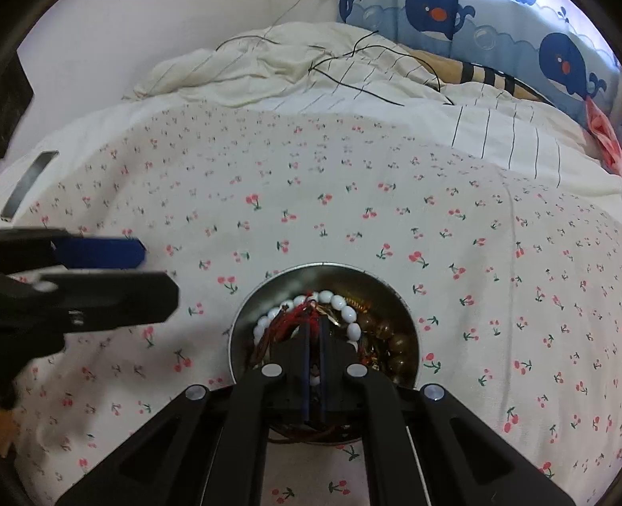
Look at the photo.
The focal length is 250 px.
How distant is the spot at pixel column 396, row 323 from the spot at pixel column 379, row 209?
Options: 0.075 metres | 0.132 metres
0.132 metres

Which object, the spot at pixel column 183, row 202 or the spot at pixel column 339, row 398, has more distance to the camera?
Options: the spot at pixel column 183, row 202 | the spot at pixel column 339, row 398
the spot at pixel column 183, row 202

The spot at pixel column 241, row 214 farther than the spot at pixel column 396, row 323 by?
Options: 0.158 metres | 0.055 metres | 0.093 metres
0.093 metres

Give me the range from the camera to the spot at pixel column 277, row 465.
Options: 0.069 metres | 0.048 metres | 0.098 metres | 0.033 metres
0.098 metres

